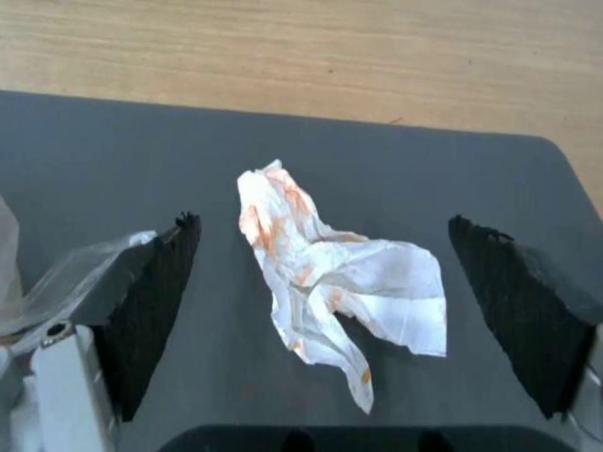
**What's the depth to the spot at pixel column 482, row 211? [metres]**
From where the picture was taken, the spot at pixel column 482, row 211 is about 0.198 m away.

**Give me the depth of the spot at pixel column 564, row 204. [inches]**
The camera is separated from the spot at pixel column 564, row 204 by 8.3 in.

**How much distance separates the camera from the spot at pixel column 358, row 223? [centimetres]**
From the viewpoint of this photo, the spot at pixel column 358, row 223 is 18.2 cm away.

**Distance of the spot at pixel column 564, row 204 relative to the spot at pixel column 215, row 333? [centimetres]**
The spot at pixel column 215, row 333 and the spot at pixel column 564, row 204 sit about 23.8 cm from each other.

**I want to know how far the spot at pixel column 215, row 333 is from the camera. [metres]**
Measured from the camera, the spot at pixel column 215, row 333 is 0.144 m away.

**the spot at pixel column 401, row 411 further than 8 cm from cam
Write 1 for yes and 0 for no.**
1

